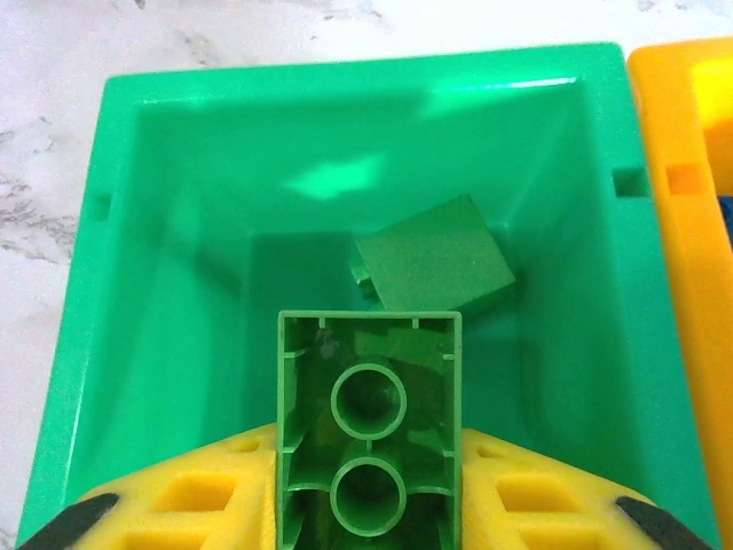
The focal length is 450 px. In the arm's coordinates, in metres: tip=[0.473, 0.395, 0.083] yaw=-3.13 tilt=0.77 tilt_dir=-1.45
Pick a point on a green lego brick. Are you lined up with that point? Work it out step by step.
Green lego brick: at (370, 380)
Going straight down, the gripper lands at: (369, 452)
Gap right in the image: about 0.001 m
Gap up in the image: about 0.013 m
Image right, in the arm's axes = (cos(yaw), sin(yaw)) = (cos(-3.13), sin(-3.13)) = (-1.000, -0.012)
Image up, in the arm's axes = (-sin(yaw), cos(yaw)) = (0.012, -1.000)
Move = gap right * image right + gap up * image up = 0.001 * (-1.000, -0.012) + 0.013 * (0.012, -1.000) = (-0.001, -0.013) m
Target = tip + move = (0.473, 0.395) + (-0.001, -0.013) = (0.472, 0.382) m
Distance to move = sqrt((-0.001)^2 + (-0.013)^2) = 0.013 m
Lined up (within 0.02 m)? 0.013 < 0.02, so yes
